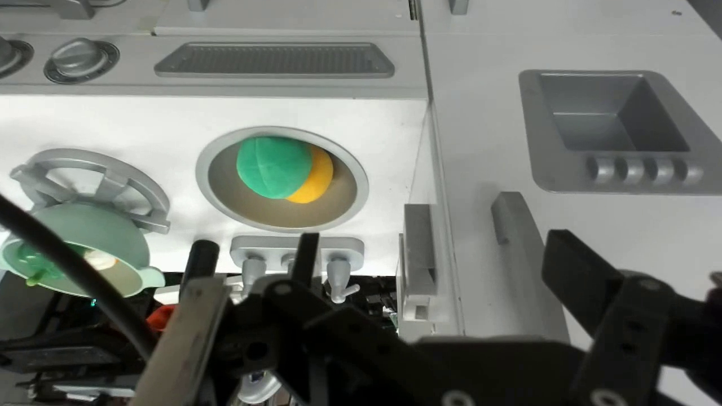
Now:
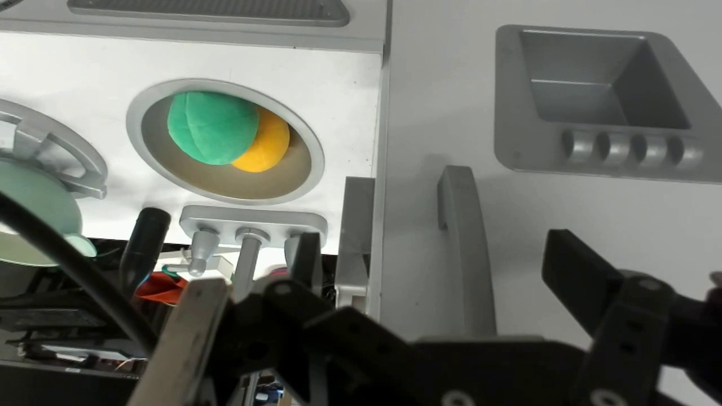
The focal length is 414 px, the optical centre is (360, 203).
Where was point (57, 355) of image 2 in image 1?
[68, 395]
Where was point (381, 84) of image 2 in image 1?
[427, 125]
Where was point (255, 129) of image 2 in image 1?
[310, 166]
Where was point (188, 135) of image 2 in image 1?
[257, 174]
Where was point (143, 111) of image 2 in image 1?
[213, 155]
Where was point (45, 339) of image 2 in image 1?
[56, 380]
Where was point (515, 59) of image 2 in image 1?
[538, 98]
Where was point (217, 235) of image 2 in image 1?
[264, 262]
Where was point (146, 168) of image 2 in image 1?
[206, 204]
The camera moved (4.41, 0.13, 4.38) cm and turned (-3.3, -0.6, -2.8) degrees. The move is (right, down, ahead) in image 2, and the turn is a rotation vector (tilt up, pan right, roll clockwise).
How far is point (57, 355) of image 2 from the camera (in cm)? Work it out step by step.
Same point in image 1: (68, 395)
Lens distortion: small
Corrected for the turn = (68, 395) rotated by (3.3, 0.6, 2.8) degrees = (73, 352)
Shift in x = 73 − 57 = 16 px
Pixels from centre = 73 − 360 = -287 px
Depth = (focal length × move right − pixels from centre × move ahead) ÷ shift = (414 × 4.41 − (-287) × 4.38) ÷ 16 = (1825.74 − (-1257.06)) ÷ 16 = 3082.8 ÷ 16 = 192.7 cm
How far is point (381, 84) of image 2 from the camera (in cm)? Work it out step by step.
Same point in image 1: (427, 125)
Lens distortion: small
Corrected for the turn = (427, 125) rotated by (3.3, 0.6, 2.8) degrees = (437, 103)
Shift in x = 437 − 381 = 56 px
Pixels from centre = 437 − 360 = 77 px
Depth = (focal length × move right − pixels from centre × move ahead) ÷ shift = (414 × 4.41 − 77 × 4.38) ÷ 56 = (1825.74 − 337.26) ÷ 56 = 1488.48 ÷ 56 = 26.6 cm
